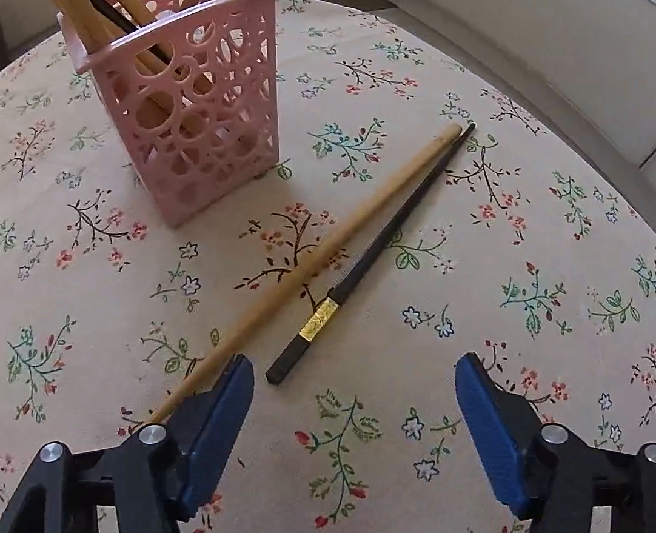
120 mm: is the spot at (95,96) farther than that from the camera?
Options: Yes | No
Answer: Yes
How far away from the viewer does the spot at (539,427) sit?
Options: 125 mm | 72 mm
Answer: 72 mm
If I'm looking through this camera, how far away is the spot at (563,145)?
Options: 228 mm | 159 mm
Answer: 228 mm
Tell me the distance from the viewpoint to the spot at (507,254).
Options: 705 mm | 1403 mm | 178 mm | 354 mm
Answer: 178 mm
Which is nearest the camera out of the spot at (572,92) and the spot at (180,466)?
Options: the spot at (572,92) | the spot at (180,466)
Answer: the spot at (180,466)
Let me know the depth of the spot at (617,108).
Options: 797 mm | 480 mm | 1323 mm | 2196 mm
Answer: 480 mm
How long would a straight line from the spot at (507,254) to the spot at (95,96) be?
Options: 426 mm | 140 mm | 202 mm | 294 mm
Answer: 294 mm
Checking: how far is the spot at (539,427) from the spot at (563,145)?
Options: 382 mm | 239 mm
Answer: 239 mm
